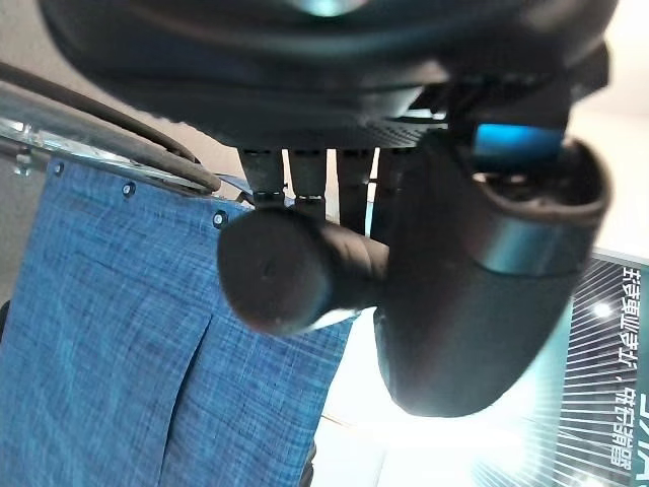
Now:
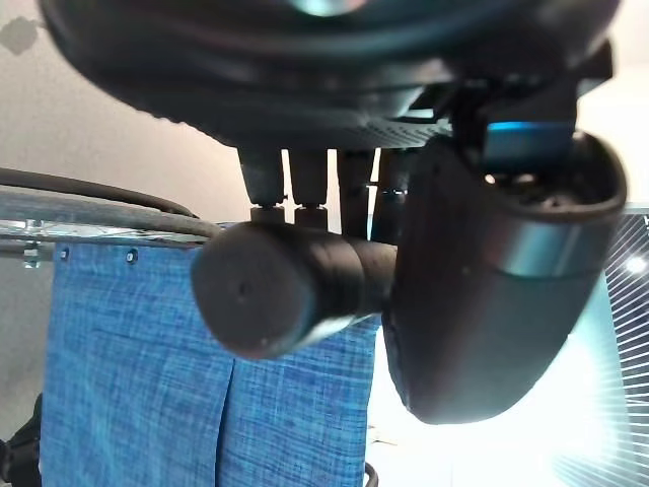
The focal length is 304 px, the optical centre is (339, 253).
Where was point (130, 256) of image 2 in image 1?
[127, 188]
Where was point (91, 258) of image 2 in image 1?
[86, 180]
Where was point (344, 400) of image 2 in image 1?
[309, 376]
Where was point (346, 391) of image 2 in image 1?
[313, 368]
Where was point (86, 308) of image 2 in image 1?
[72, 229]
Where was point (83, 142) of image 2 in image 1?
hidden
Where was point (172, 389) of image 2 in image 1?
[146, 328]
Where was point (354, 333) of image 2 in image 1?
hidden
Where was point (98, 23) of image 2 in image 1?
on the gripper
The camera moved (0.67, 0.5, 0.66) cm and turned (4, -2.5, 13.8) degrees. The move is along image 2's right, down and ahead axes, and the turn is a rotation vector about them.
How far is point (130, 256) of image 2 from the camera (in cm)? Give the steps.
Match in image 1: (127, 188)
Lens distortion: small
Without the rotation = (127, 188) rotated by (-4, 2.5, -13.8) degrees = (141, 260)
Shift in x = 141 − 130 = 11 px
Pixels from centre = 141 − 339 = -198 px
Depth = (focal length × move right − pixels from centre × move ahead) ÷ shift = (304 × 0.67 − (-198) × 0.66) ÷ 11 = (203.68 − (-130.68)) ÷ 11 = 334.36 ÷ 11 = 30.4 cm
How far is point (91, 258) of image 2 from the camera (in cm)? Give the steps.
Match in image 1: (86, 180)
Lens distortion: small
Without the rotation = (86, 180) rotated by (-4, 2.5, -13.8) degrees = (102, 262)
Shift in x = 102 − 91 = 11 px
Pixels from centre = 102 − 339 = -237 px
Depth = (focal length × move right − pixels from centre × move ahead) ÷ shift = (304 × 0.67 − (-237) × 0.66) ÷ 11 = (203.68 − (-156.42)) ÷ 11 = 360.1 ÷ 11 = 32.7 cm
